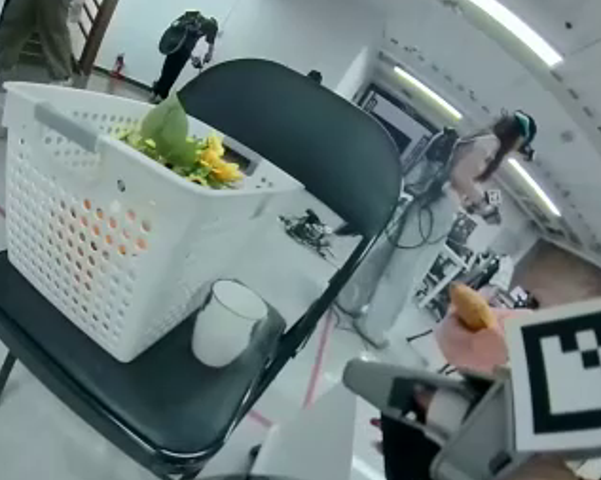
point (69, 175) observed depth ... 19.4 cm
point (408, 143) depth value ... 651.1 cm
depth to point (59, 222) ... 21.1 cm
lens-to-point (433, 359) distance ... 221.8 cm
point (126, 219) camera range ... 19.2 cm
